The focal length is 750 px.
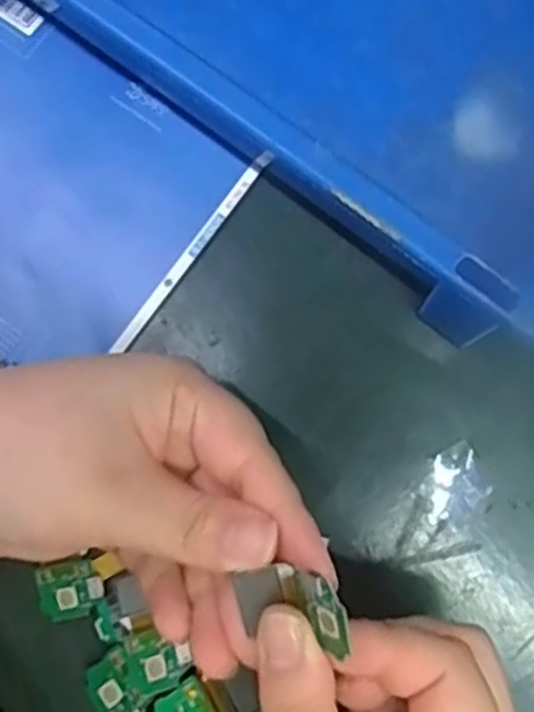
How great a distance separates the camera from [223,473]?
0.238 m

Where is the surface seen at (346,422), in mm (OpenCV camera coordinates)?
(32, 25, 302)

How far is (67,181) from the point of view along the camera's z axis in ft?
1.047

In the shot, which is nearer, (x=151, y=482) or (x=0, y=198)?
(x=151, y=482)

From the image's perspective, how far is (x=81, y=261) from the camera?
31.8cm

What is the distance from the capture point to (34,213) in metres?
0.319

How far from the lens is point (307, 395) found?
305 mm

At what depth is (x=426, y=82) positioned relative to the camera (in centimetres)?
30.0

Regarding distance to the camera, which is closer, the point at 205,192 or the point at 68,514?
the point at 68,514

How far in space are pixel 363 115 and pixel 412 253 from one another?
0.302 feet

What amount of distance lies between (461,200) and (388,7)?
0.094m

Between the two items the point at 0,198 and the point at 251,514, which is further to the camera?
the point at 0,198

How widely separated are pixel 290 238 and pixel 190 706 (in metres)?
0.173

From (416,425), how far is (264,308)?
3.02 inches

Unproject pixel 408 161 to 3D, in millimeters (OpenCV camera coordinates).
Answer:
(58, -79, 296)

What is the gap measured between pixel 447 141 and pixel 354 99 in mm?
43

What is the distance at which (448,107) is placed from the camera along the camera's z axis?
297 millimetres

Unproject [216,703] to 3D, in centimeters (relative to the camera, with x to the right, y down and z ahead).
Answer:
(-1.7, 11.7, 28.0)

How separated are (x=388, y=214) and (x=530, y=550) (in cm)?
14.1

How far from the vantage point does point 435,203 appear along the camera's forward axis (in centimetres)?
29.2

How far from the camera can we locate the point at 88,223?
318mm
